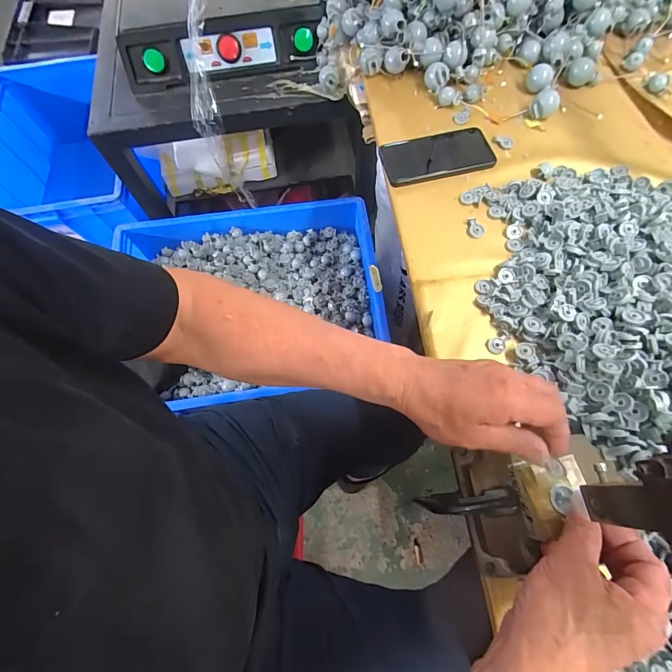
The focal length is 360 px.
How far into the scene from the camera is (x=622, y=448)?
0.324m

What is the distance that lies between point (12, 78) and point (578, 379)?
4.945 feet

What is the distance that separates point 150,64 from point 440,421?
0.837m

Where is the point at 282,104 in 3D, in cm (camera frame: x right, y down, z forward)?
(-10.2, -44.6, 70.2)

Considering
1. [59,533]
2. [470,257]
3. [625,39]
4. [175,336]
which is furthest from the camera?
[625,39]

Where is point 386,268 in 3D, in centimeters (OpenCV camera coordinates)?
(13.5, -17.8, 96.9)

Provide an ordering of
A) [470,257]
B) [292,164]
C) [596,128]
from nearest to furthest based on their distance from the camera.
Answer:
[470,257] < [596,128] < [292,164]

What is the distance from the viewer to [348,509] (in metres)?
1.040

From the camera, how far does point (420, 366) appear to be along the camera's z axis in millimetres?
323

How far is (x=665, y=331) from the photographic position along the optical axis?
1.150 ft

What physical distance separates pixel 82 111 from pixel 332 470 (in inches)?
50.19

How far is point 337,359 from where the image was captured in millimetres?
323

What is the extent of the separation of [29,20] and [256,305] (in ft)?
4.723

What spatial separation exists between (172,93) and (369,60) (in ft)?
1.315

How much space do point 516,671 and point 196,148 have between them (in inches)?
40.58

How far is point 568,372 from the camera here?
372mm

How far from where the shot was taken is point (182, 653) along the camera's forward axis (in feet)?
0.791

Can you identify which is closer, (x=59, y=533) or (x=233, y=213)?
(x=59, y=533)

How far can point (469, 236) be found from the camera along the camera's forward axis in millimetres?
476

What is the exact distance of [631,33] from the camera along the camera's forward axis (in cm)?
58.8

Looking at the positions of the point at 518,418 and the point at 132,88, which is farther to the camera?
the point at 132,88

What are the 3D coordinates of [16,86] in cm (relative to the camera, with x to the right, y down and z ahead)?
(-89.6, -70.0, 102.4)

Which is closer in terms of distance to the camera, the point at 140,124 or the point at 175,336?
the point at 175,336
